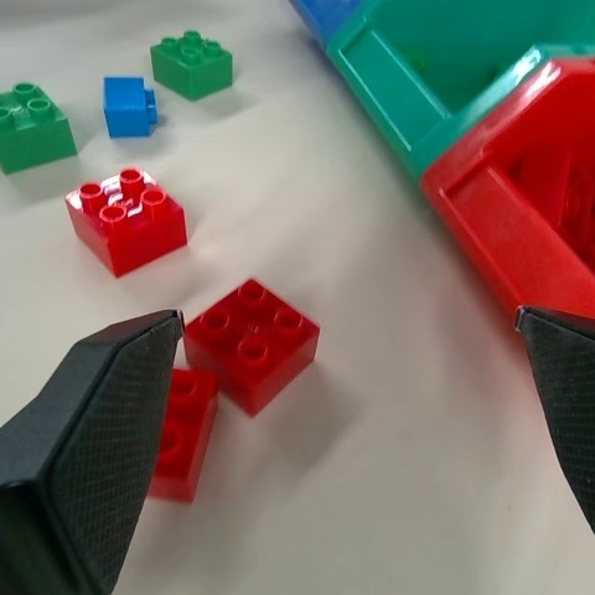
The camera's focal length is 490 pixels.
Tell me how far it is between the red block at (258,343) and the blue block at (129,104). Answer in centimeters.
15 cm.
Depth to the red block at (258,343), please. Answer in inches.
6 in.
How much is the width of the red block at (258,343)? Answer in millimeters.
34 mm.
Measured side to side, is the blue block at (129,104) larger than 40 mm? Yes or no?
No.
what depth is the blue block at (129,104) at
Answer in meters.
0.23 m.
